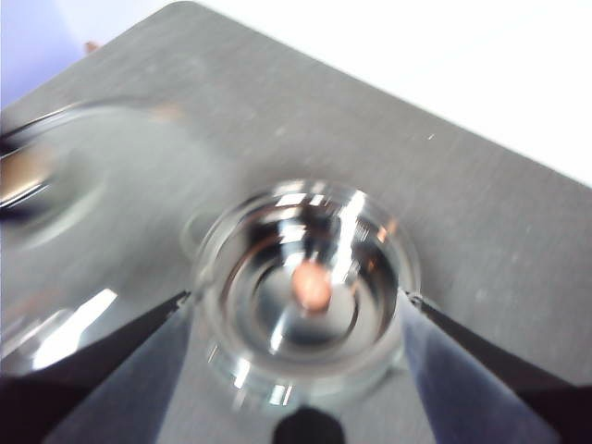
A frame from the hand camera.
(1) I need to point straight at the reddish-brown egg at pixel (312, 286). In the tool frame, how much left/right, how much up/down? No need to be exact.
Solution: right by 1 cm and down by 18 cm
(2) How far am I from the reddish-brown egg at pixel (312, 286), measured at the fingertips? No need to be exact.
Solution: 37 cm
